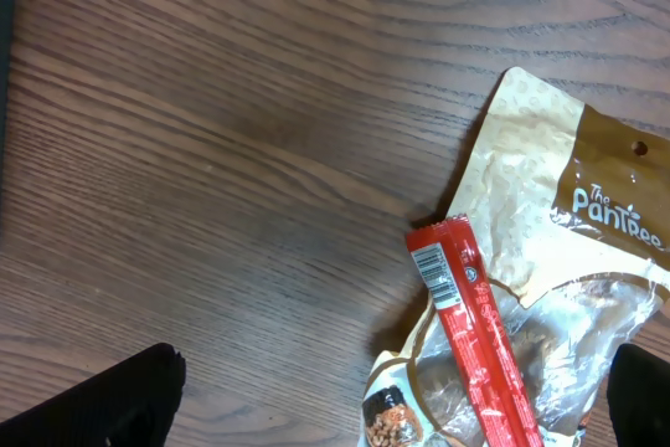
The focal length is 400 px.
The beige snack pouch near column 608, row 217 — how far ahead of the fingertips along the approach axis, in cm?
10.3 cm along the approach axis.
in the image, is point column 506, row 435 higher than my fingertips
No.
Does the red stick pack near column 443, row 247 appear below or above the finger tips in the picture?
In the picture, the red stick pack near column 443, row 247 is above the finger tips.
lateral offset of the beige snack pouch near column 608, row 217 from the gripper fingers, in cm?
10.6 cm right, roughly.
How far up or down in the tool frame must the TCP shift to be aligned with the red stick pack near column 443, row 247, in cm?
Move 2.7 cm down.
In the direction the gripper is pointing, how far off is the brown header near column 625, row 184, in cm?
11.2 cm along the approach axis.
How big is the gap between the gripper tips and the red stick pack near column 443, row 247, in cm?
11.2 cm.
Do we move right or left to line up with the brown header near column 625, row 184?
Looks like right.
